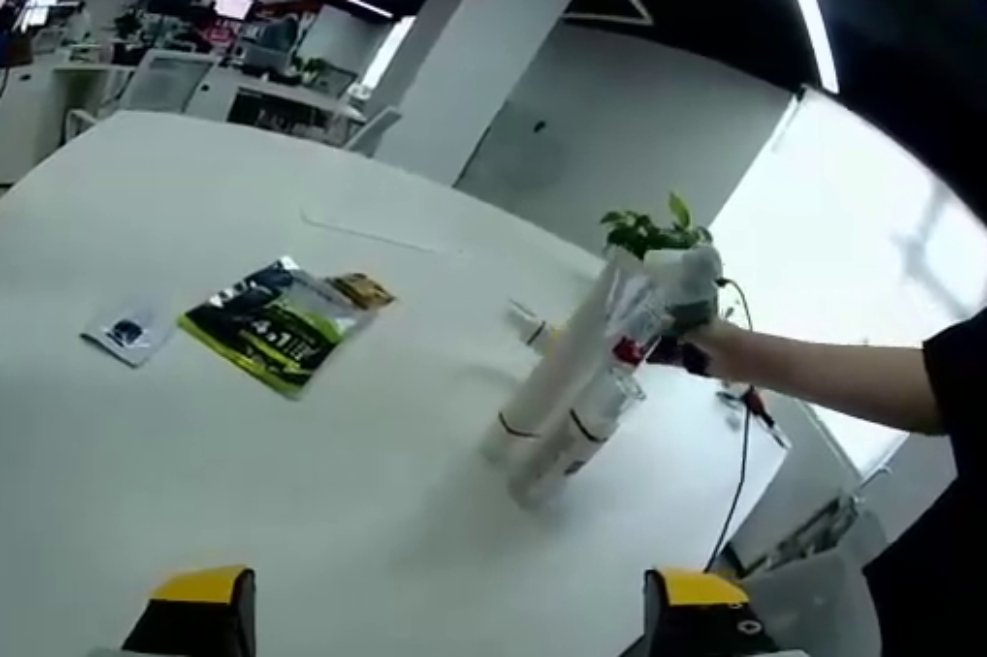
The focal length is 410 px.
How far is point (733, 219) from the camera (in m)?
1.977
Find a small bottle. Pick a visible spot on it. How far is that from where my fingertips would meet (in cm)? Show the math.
Where the fingertips would meet: pixel (443, 547), depth ≈ 12.4 cm
Small bottle: pixel (584, 429), depth ≈ 26.0 cm
Forward = object depth − fingertip depth = 26.0 − 12.4 = 13.6 cm
Right of the fingertips ≈ 9.0 cm
Down from the fingertips ≈ -2.4 cm
Distance = √(forward² + right² + down²) = √(13.6² + 9.0² + (-2.4)²) = 16.5 cm
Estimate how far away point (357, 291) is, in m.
0.414
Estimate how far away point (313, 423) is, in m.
0.264
